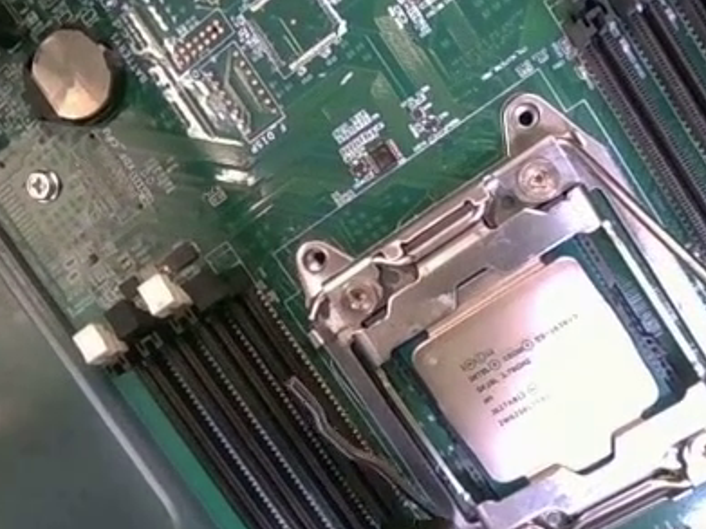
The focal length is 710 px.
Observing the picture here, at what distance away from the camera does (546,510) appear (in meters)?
0.158

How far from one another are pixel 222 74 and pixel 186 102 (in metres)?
0.011

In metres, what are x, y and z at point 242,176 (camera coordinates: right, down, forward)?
(-0.025, -0.020, 0.167)

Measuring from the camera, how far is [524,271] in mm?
151

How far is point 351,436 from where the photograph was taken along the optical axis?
6.68 inches

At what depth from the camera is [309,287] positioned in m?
0.166

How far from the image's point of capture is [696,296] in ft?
0.494

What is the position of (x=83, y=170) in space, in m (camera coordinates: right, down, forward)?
(-0.065, -0.022, 0.174)

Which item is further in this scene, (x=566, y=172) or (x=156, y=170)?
(x=156, y=170)

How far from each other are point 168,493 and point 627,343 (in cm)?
11.6

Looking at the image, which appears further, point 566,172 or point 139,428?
point 139,428

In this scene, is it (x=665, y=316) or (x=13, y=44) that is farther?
(x=13, y=44)

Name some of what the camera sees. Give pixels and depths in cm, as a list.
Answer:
- metal load plate (508, 269): 15.1 cm
- round battery (74, 74): 16.6 cm
- cpu (553, 371): 15.2 cm

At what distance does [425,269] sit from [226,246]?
48 mm

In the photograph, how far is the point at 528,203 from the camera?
0.151 m

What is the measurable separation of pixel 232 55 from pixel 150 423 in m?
0.092

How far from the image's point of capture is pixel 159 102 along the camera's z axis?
0.553 ft

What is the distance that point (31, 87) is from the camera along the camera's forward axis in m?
0.169
